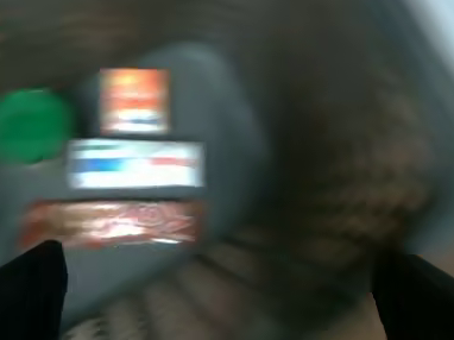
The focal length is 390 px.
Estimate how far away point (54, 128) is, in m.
0.407
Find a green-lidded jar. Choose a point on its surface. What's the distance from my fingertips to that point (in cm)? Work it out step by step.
Where the fingertips would meet: at (212, 263), depth ≈ 9.5 cm
Green-lidded jar: at (25, 132), depth ≈ 39.3 cm
Ahead = object depth - fingertip depth = 39.3 - 9.5 = 29.8 cm
Right of the fingertips ≈ -19.4 cm
Down from the fingertips ≈ -2.7 cm
Distance = √(ahead² + right² + down²) = √(29.8² + (-19.4)² + (-2.7)²) = 35.7 cm
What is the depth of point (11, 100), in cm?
39.3
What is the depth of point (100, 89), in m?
0.447
